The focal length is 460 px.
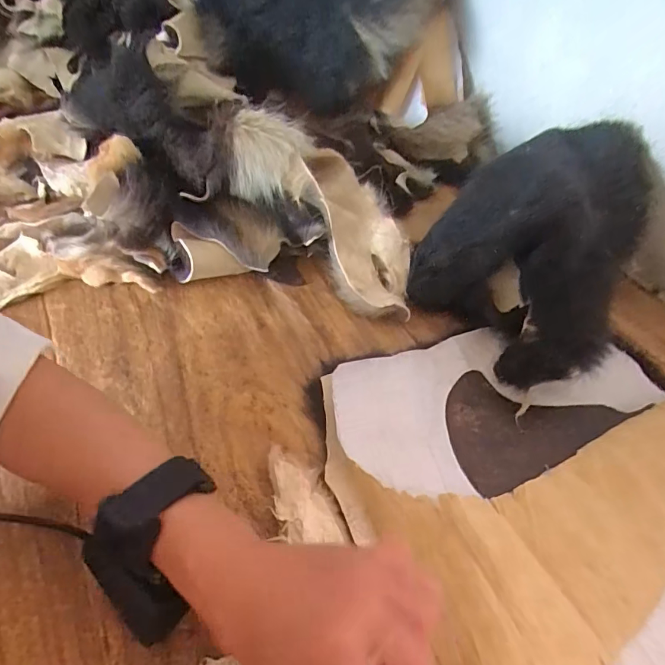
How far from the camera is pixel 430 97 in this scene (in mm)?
649

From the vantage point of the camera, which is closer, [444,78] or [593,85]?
[593,85]

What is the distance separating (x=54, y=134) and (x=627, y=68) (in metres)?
0.64

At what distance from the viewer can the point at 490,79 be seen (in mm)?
618

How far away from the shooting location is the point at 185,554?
0.22 meters

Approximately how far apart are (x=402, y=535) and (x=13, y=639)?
24.0 cm

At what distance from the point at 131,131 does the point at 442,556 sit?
478 millimetres

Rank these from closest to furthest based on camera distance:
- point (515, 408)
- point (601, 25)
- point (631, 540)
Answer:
point (631, 540), point (515, 408), point (601, 25)

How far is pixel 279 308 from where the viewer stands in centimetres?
45.6

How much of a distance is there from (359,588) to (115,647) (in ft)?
0.53

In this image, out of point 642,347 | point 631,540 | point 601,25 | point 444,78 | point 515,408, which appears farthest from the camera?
point 444,78

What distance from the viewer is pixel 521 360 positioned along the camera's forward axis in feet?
1.25

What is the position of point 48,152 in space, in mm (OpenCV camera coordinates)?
(-314, -199, 518)

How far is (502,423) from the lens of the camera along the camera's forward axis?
366 millimetres

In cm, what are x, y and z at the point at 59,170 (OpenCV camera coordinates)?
(-29.1, -17.2, 49.8)

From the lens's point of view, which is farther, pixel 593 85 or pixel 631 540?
pixel 593 85

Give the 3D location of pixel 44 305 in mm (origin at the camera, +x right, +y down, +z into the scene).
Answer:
(-280, -26, 452)

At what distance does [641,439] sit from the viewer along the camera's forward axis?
1.131ft

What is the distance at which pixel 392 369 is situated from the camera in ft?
1.28

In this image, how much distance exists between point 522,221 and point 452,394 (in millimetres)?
156

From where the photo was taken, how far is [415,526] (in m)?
0.29

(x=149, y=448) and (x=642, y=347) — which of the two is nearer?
(x=149, y=448)

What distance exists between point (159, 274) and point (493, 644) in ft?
1.36
